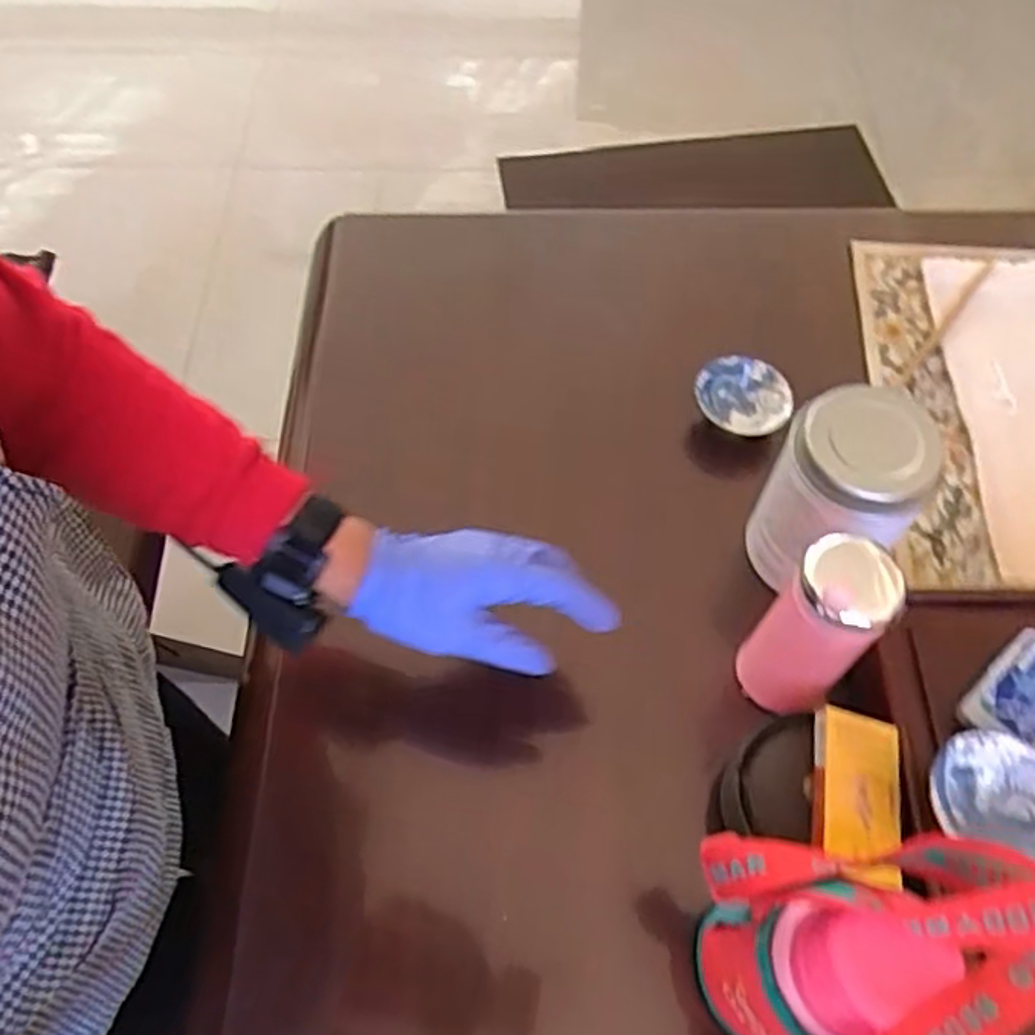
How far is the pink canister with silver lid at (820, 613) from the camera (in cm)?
57.2
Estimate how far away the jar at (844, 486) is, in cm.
61.3
